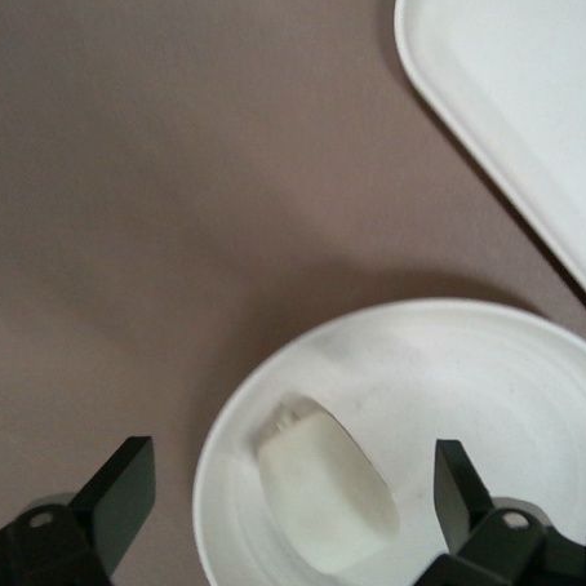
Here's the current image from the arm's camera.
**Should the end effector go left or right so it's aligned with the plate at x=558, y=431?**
right

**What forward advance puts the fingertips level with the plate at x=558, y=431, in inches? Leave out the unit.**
2

